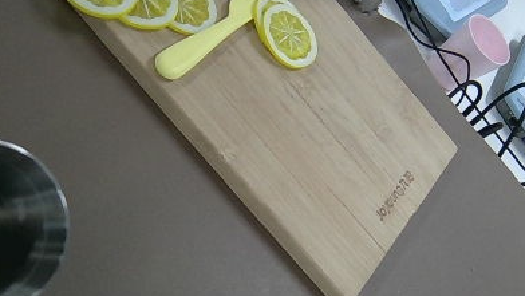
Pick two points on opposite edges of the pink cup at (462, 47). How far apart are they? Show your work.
Real span ~ 6.5 cm
Edge pixels: (453, 33), (481, 74)
Span in the image = sqrt((481 - 453)**2 + (74 - 33)**2) = 50 px
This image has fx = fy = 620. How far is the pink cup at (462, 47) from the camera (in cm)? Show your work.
Depth = focal length * real span / span in the image = 620 * 6.5 / 50 = 80.6 cm
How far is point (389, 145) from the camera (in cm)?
54.9
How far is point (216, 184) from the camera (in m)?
0.46
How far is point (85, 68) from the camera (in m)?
0.43
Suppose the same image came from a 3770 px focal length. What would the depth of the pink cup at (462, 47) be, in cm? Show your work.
Depth = focal length * real span / span in the image = 3770 * 6.5 / 50 = 490.1 cm
